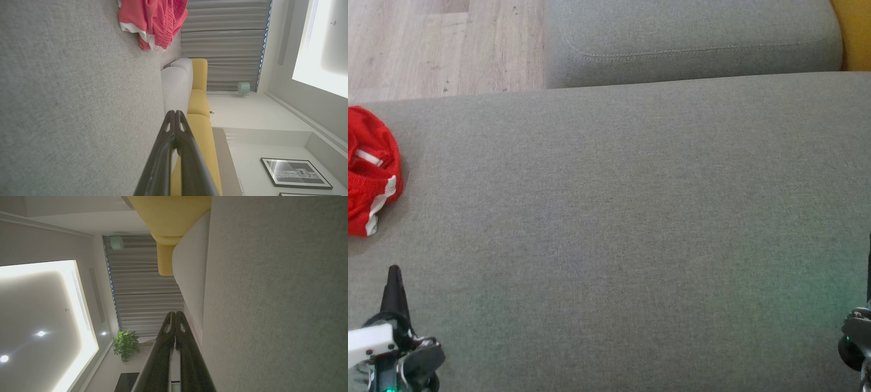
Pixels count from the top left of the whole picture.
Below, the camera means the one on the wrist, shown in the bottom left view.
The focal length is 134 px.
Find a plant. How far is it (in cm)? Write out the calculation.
Pixel: (125, 344)
Edge pixels: (125, 331), (126, 361)
Span in pixels = √((126 − 125)² + (361 − 331)²) = 30 px
Real span ≈ 76.0 cm
Distance from the camera = focal length × real span ÷ span in pixels = 134 × 76.0 ÷ 30 = 339.5 cm
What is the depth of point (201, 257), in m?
0.563
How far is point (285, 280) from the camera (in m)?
0.127
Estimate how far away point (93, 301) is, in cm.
332.2
